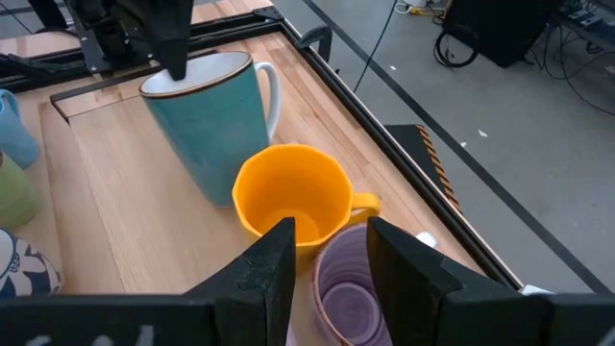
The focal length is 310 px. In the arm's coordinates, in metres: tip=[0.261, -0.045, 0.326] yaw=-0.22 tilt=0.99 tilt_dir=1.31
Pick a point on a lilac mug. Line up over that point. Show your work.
Lilac mug: pixel (351, 318)
Where the gripper would land: (311, 301)
Offset right in the picture ≈ 0.040 m
Offset up in the picture ≈ 0.007 m (measured in the arm's xy plane; from this camera angle, the point appears below the landing spot)
Picture right, in the arm's axes = (cos(yaw), sin(yaw)) = (cos(-0.22), sin(-0.22)) = (0.976, -0.218)
Picture up, in the arm's axes = (-sin(yaw), cos(yaw)) = (0.218, 0.976)
Move = offset right · picture right + offset up · picture up = 0.040 · (0.976, -0.218) + 0.007 · (0.218, 0.976) = (0.041, -0.002) m
New position = tip + move = (0.261, -0.045) + (0.041, -0.002) = (0.302, -0.047) m
Length of the move = √(0.041² + (-0.002)²) = 0.041 m
Lined up to begin with (within 0.02 m)? 0.041 ≥ 0.02, so no
